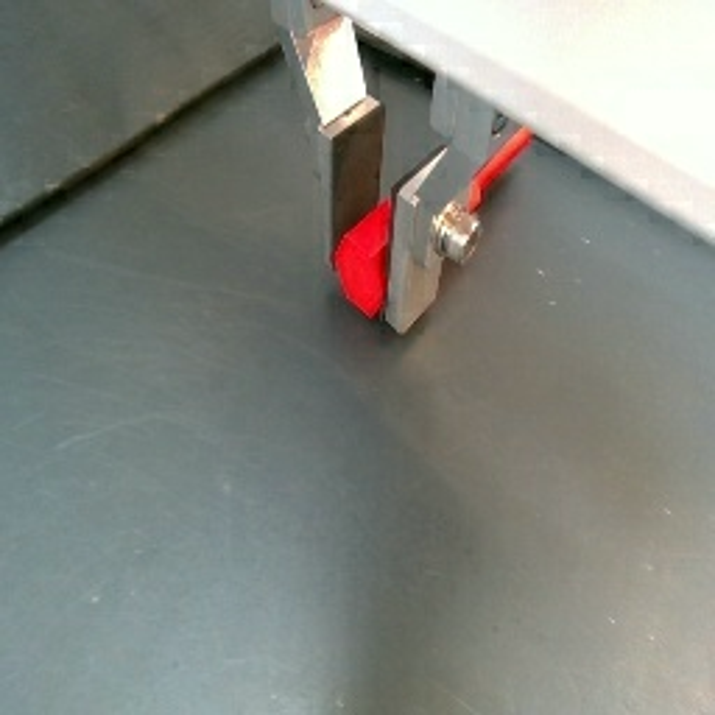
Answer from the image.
Prompt: I'd like the distance from the camera to the point at (x=269, y=632).
Response: 10.3 cm

Prompt: Work out how far the point at (x=579, y=621) is from the camera's viewpoint.
Response: 10.4 cm

Prompt: How far does the point at (x=451, y=26) lie from the point of view of this shot?
Response: 7.1 cm

